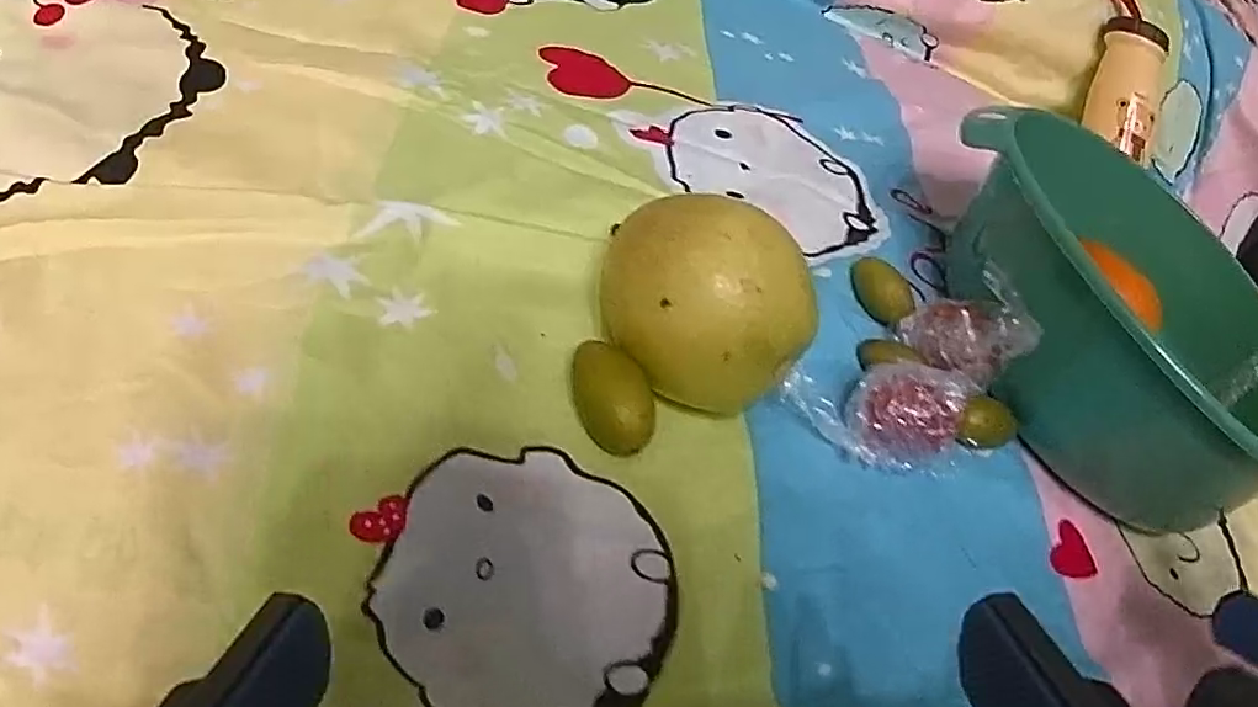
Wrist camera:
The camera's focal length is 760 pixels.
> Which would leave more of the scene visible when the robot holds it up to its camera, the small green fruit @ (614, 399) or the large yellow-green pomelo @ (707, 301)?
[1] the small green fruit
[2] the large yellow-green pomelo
1
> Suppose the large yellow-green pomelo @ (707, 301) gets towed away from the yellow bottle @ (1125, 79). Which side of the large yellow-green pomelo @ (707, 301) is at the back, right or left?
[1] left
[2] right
2
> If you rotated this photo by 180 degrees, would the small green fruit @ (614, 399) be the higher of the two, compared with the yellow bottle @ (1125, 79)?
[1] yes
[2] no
1
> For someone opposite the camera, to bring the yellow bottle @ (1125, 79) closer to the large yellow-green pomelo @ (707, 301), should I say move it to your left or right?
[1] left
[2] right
2
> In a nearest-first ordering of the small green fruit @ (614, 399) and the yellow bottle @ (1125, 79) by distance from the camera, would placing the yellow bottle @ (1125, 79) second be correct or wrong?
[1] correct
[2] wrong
1
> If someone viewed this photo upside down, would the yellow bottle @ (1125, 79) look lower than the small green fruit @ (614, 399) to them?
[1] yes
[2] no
1
